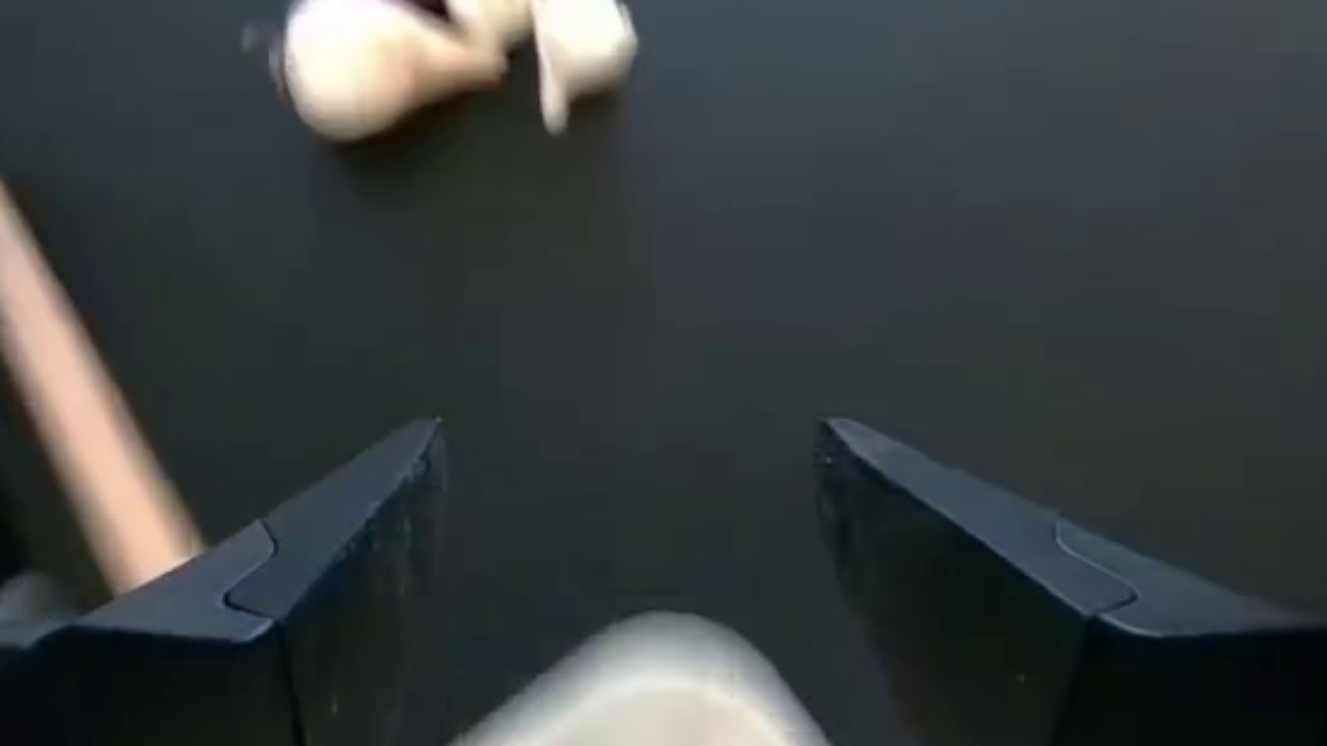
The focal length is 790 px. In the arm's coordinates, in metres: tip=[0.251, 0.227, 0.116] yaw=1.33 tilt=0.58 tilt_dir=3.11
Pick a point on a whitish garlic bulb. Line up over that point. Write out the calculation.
Whitish garlic bulb: pixel (376, 59)
Spot straight below the gripper: (673, 489)
Offset right in the picture: about -0.089 m
Offset up in the picture: about 0.134 m
Picture right, in the arm's axes = (cos(yaw), sin(yaw)) = (cos(1.33), sin(1.33)) = (0.238, 0.971)
Picture up, in the arm's axes = (-sin(yaw), cos(yaw)) = (-0.971, 0.238)
Move = offset right * picture right + offset up * picture up = -0.089 * (0.238, 0.971) + 0.134 * (-0.971, 0.238) = (-0.151, -0.055) m
Target = tip + move = (0.251, 0.227) + (-0.151, -0.055) = (0.100, 0.172) m
Distance to move = sqrt((-0.151)^2 + (-0.055)^2) = 0.161 m
Lined up already (within 0.02 m)? 0.161 >= 0.02, so no
